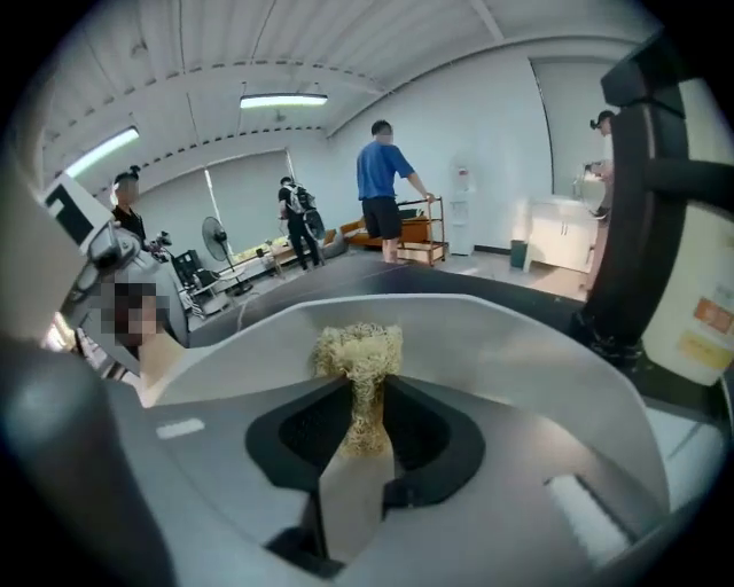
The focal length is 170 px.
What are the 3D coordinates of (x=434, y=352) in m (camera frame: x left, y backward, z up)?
(-0.043, -0.111, -0.043)

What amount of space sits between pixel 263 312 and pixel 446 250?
2759mm

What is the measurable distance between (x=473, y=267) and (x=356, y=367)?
7.193 feet

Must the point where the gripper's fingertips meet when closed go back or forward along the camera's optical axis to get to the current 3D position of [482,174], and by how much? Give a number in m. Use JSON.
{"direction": "forward", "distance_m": 1.635}

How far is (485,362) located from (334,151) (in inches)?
186.44

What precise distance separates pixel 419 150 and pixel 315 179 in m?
2.397

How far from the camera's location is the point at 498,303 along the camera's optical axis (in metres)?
0.145

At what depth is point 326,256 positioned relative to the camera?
3.307 m

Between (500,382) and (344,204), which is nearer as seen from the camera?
(500,382)

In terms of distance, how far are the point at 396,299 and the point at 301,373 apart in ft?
0.309

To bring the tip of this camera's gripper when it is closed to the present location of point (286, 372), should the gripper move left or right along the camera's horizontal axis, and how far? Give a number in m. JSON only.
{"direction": "left", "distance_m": 0.058}

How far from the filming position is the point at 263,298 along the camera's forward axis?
25.6 centimetres

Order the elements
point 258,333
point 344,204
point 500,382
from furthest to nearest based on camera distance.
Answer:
point 344,204
point 258,333
point 500,382

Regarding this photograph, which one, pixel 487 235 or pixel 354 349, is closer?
pixel 354 349

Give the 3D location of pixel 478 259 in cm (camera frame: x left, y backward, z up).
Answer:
(-142.7, -206.0, 40.5)

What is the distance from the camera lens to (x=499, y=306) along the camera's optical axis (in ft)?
0.314

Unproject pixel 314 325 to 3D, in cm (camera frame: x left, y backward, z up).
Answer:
(4.2, -12.4, -2.6)

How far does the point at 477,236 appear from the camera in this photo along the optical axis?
2211mm

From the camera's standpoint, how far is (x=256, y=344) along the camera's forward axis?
0.108 m

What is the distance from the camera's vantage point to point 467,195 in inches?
73.26

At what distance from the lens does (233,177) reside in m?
2.524

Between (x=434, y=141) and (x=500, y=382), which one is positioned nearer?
(x=500, y=382)

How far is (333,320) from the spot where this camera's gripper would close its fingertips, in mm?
41

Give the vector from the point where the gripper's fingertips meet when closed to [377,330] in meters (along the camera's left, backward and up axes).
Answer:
(-0.012, -0.017, 0.023)

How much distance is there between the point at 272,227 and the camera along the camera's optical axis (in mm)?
3356

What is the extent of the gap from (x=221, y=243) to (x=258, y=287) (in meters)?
0.964

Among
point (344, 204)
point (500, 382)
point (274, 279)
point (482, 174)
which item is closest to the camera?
point (500, 382)
